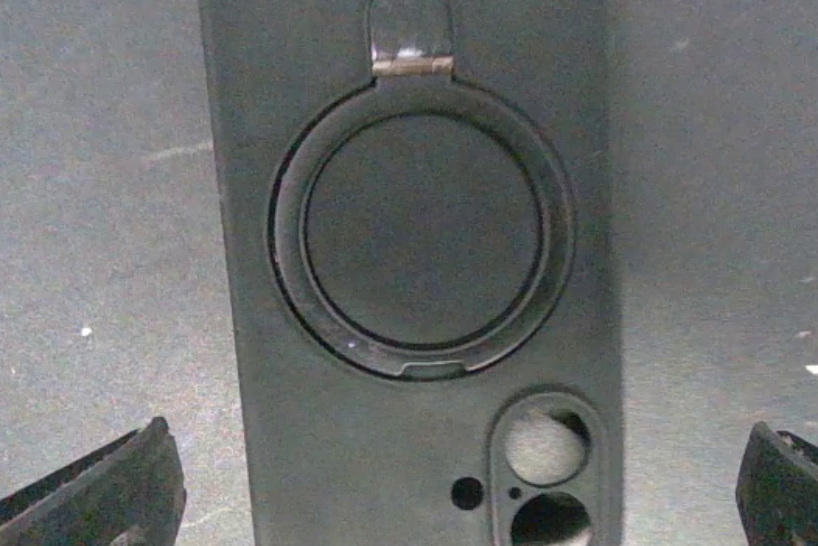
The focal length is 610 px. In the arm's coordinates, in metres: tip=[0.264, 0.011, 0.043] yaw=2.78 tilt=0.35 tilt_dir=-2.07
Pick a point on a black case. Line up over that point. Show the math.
Black case: pixel (405, 30)
Where the gripper would land: (456, 413)
Gap right in the image ≈ -0.009 m
Gap up in the image ≈ 0.071 m
Image right, in the arm's axes = (cos(yaw), sin(yaw)) = (cos(2.78), sin(2.78)) = (-0.935, 0.354)
Image up, in the arm's axes = (-sin(yaw), cos(yaw)) = (-0.354, -0.935)
Move = gap right * image right + gap up * image up = -0.009 * (-0.935, 0.354) + 0.071 * (-0.354, -0.935) = (-0.017, -0.070) m
Goal = tip + move = (0.264, 0.011) + (-0.017, -0.070) = (0.247, -0.059) m
Distance to move = sqrt((-0.017)^2 + (-0.070)^2) = 0.072 m
Already lined up (within 0.02 m)? 0.072 >= 0.02, so no
